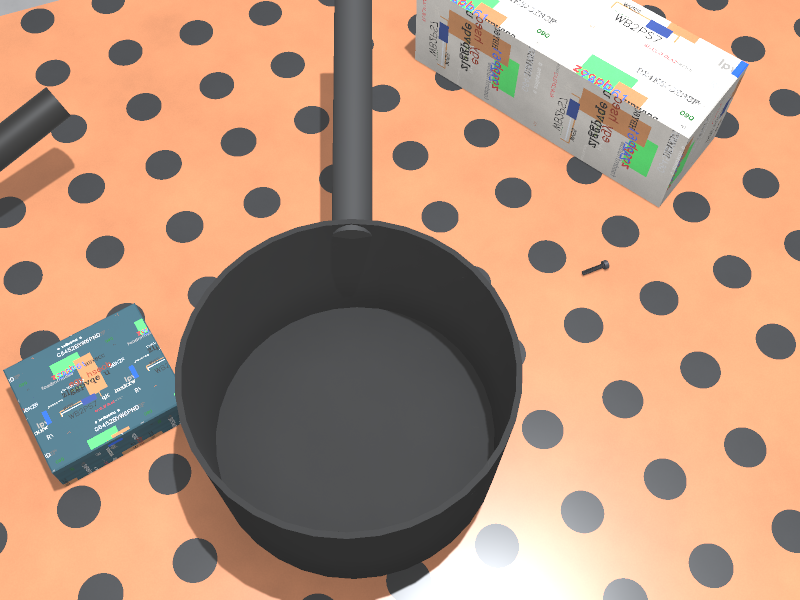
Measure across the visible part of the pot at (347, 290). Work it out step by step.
True size ~ 15.3 cm
Edge pixels: (253, 247), (522, 370)
Size in pixels = sqrt((522 - 253)**2 + (370 - 247)**2) = 296 px
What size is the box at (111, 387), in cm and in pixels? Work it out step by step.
True size ~ 8.1 cm
Edge pixels: (31, 429), (166, 360)
Size in pixels = sqrt((166 - 31)**2 + (429 - 360)**2) = 152 px
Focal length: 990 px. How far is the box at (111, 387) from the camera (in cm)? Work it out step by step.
Distance from the camera = focal length * true size / size in pixels = 990 * 8.1 / 152 = 52.8 cm
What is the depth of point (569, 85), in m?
0.610
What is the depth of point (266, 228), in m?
0.632
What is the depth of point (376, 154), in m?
0.660
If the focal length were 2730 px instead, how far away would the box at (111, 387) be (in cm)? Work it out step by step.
Distance from the camera = focal length * true size / size in pixels = 2730 * 8.1 / 152 = 145.5 cm
